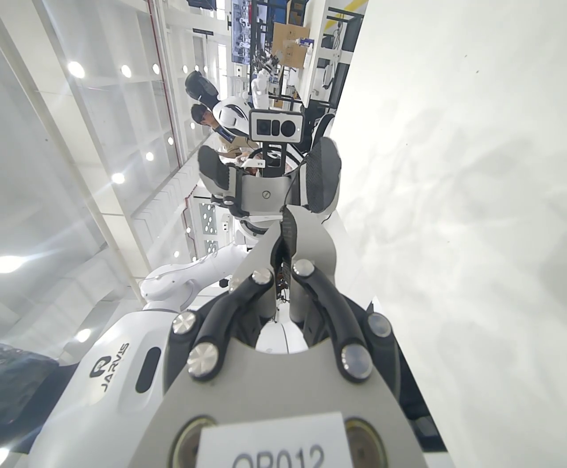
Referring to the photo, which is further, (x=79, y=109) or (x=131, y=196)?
(x=131, y=196)

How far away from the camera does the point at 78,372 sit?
348 mm

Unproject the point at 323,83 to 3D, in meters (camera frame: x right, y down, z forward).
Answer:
(0.495, -1.899, 2.689)

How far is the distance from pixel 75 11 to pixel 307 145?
163.90 inches

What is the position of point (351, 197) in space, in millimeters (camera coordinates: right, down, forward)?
(133, -55, 415)

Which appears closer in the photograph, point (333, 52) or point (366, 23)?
point (366, 23)

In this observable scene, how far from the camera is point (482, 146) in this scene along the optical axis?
17.6 cm

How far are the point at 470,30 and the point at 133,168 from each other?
5490mm

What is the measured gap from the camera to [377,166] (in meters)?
0.331

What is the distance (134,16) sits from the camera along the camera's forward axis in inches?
147.87

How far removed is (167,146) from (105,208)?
7.573 feet

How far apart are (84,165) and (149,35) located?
124.39 inches

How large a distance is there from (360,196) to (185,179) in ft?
19.624

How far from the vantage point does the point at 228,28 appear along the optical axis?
4.534 meters

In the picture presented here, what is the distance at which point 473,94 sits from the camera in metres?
0.186

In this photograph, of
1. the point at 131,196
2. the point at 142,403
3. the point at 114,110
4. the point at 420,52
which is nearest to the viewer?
the point at 420,52

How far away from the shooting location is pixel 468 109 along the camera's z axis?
0.190m

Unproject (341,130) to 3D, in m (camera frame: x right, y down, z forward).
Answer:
(0.136, -0.230, 0.492)

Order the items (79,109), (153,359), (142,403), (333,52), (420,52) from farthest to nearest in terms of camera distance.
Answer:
(79,109), (333,52), (153,359), (142,403), (420,52)

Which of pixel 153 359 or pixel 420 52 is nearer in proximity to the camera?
pixel 420 52

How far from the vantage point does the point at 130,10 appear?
3663mm

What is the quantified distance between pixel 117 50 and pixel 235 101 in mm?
4054

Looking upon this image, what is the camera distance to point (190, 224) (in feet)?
19.088
